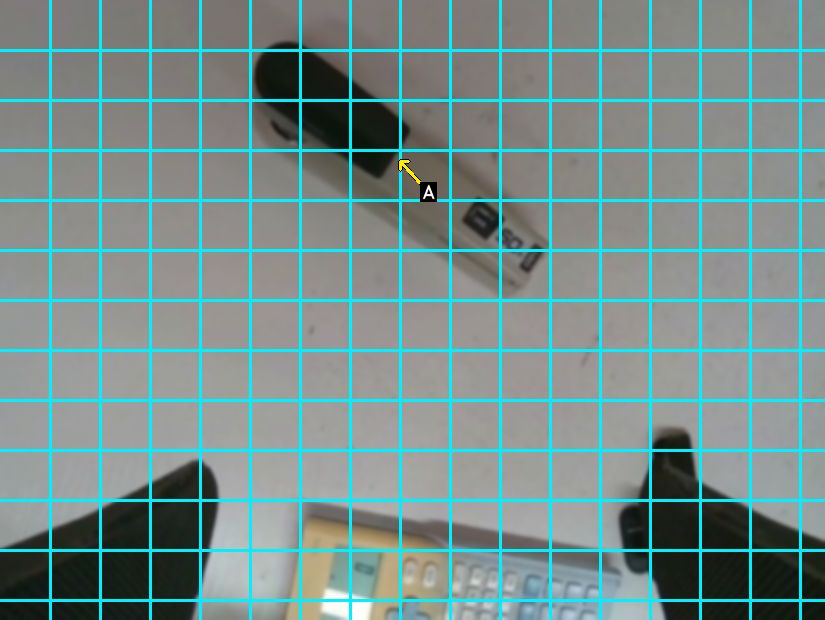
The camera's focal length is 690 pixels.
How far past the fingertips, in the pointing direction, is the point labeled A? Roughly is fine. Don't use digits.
eighteen centimetres
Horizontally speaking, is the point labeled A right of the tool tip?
no
